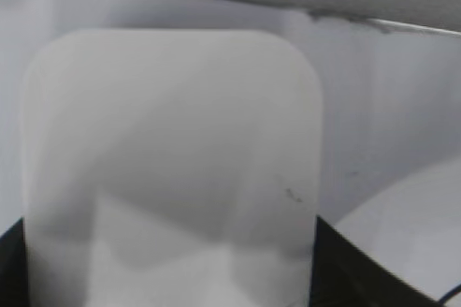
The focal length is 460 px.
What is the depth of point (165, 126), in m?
0.092
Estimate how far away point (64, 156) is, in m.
0.093
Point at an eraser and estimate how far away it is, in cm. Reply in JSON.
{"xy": [170, 204], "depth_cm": 9.4}
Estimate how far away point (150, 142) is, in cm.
9.2
